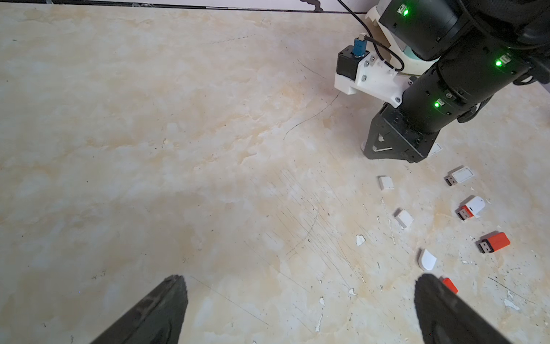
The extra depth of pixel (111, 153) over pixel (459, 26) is 0.117 m.
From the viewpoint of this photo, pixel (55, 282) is 0.238 m away.
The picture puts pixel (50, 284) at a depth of 0.237 m.
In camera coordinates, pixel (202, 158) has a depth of 0.311 m.
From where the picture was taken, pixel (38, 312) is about 0.228 m away.
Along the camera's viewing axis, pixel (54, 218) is 0.259 m out.
